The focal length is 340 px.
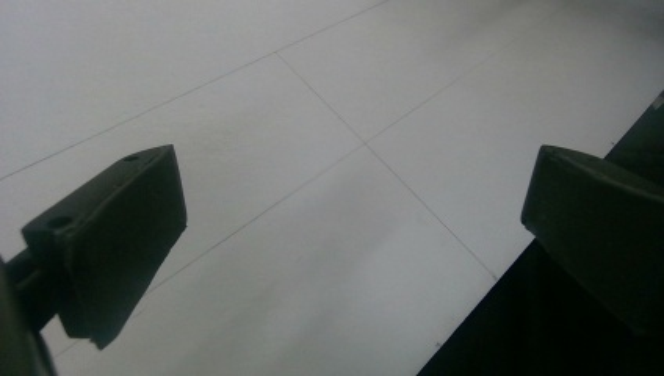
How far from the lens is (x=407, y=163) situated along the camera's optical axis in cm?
21.1

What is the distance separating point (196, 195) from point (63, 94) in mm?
104

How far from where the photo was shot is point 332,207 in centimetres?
19.0

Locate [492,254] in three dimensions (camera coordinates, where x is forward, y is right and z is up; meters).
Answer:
(0.192, 0.091, -0.038)

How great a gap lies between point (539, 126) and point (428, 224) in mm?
123

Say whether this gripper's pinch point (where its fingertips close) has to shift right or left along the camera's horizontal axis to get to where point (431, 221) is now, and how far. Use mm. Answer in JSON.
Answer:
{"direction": "right", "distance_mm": 52}

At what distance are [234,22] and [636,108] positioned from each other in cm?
31.6

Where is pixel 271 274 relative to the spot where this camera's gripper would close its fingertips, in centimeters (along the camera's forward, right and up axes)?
(6.1, -3.5, -4.8)

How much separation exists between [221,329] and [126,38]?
19.6cm

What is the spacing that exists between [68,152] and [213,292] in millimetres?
112

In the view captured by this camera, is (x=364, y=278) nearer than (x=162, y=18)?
Yes

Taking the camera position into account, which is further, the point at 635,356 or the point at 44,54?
the point at 44,54

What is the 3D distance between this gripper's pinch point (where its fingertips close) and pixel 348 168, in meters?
0.095

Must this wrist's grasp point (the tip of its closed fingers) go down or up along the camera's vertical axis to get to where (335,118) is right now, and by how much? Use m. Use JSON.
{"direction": "up", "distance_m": 0.040}

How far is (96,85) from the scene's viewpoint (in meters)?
0.203

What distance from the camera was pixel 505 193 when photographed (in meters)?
0.211

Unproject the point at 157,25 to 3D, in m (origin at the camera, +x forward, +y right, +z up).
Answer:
(0.231, -0.120, 0.111)

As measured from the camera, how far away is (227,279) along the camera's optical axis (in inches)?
6.48

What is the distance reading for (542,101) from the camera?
25.3 centimetres

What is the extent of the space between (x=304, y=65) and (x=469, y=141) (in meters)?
0.123

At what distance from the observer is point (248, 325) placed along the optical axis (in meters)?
0.157

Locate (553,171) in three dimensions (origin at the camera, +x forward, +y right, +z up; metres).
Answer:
(0.073, 0.048, 0.004)

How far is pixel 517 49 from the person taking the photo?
0.275 meters

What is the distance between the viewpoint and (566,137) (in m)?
0.240

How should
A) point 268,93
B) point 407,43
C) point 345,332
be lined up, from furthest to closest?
point 407,43, point 268,93, point 345,332

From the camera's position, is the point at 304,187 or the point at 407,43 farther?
the point at 407,43

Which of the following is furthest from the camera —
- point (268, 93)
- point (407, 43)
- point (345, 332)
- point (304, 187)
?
point (407, 43)
